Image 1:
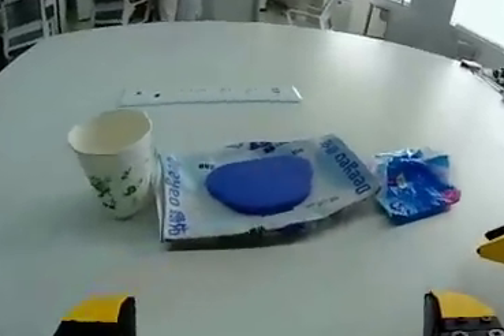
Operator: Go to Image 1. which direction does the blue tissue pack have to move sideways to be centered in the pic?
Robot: left
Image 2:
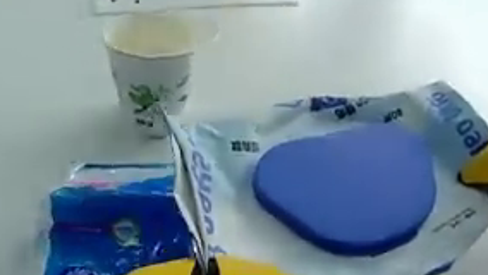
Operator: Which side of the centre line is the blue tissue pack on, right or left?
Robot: left
